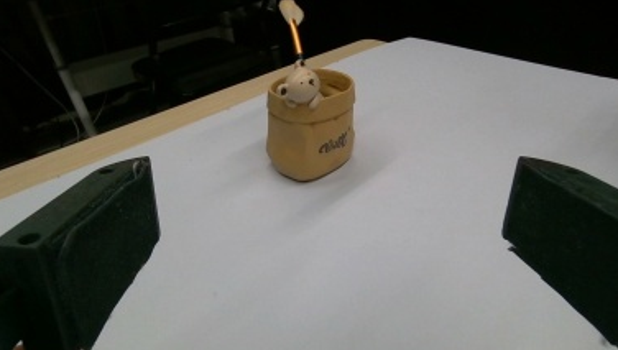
Of point x=191, y=345 and the thin brush at x=295, y=30, the one in front from the camera's view is point x=191, y=345.
The depth at the small tan sack-shaped holder at x=311, y=125 is 29 centimetres.
The distance between the lens and point x=534, y=114 is 41 centimetres.
The additional distance from the camera to point x=56, y=125, beyond point x=615, y=240, is 164 centimetres.
